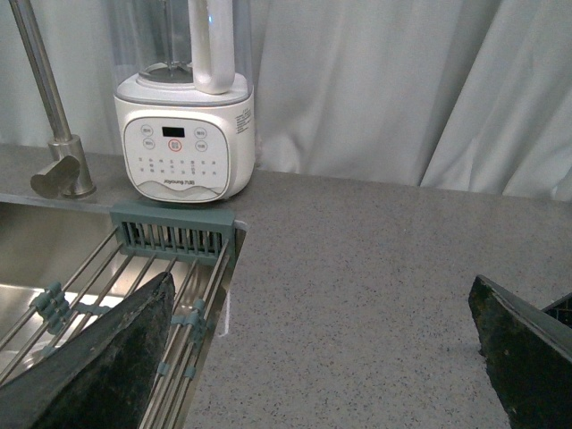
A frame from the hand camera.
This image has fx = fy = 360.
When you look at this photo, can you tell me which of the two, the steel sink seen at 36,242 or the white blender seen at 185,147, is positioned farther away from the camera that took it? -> steel sink
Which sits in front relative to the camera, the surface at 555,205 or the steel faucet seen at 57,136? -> steel faucet seen at 57,136
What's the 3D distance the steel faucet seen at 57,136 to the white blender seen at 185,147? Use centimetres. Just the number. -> 20.5
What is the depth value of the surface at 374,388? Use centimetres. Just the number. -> 33.6
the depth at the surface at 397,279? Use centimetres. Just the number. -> 46.4
